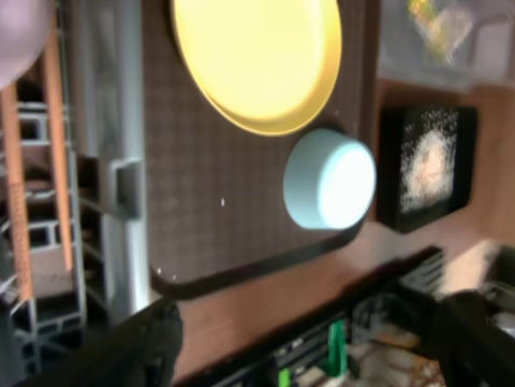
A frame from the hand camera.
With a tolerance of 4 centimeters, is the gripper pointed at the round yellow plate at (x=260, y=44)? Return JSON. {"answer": false}
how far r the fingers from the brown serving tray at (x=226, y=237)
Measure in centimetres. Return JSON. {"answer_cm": 24.9}
